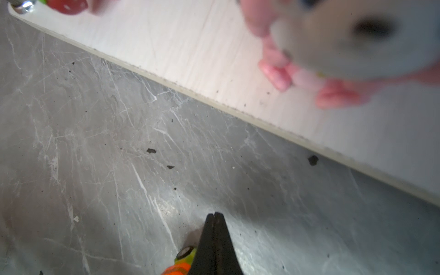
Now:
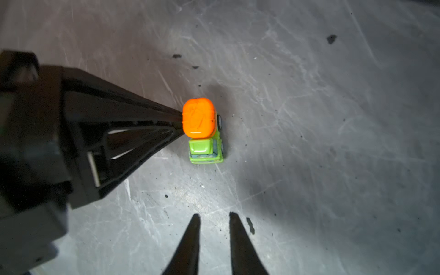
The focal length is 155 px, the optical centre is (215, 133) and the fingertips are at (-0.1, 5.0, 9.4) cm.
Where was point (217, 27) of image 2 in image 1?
[193, 125]
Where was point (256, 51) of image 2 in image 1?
[234, 160]
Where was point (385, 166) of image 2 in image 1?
out of view
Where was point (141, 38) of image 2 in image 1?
[114, 123]
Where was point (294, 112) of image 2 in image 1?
[275, 238]
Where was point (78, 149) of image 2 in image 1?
out of view
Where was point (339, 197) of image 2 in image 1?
out of view
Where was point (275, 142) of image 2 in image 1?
[255, 268]
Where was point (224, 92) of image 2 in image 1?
[201, 200]
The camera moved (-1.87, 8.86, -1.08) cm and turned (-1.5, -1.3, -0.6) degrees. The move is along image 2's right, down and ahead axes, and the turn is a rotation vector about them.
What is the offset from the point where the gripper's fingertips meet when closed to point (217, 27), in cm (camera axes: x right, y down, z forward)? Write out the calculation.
Match in image 1: (193, 125)
Lens distortion: small
With the camera's turn undone = (193, 125) rotated by (1.5, 1.3, 0.6) degrees = (197, 121)
Parallax in y = 121 - 27 = 94 px
Pixels from centre = 121 - 133 = -12 px
Depth = (focal length × move down - pixels from centre × move ahead) / parallax = (155 × 8.86 - (-12) × (-1.08)) / 94 = (1373.3 - 12.96) / 94 = 1360.34 / 94 = 14.5 cm
Right of the camera ≈ 0.3 cm
Down from the camera ≈ -9.3 cm
From the fingertips = (right, down, depth) - fingertips = (0.3, -9.3, 14.5) - (-0.1, 5.0, 9.4) = (0.4, -14.3, 5.1) cm
Between the fingers? no
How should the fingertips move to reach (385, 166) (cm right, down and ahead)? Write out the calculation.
Match in image 1: out of view, so can't triangulate
Estimated depth ≈ 11.1 cm
Right of the camera = (x - centre x) × depth / focal length = (385 - 215) × 11.1 / 155 = 12.2 cm
Down from the camera = (y - centre y) × depth / focal length = (166 - 133) × 11.1 / 155 = 2.4 cm
From the fingertips = (right, down, depth) - fingertips = (12.2, 2.4, 11.1) - (-0.1, 5.0, 9.4) = (12.3, -2.6, 1.7) cm
Between the fingers? no
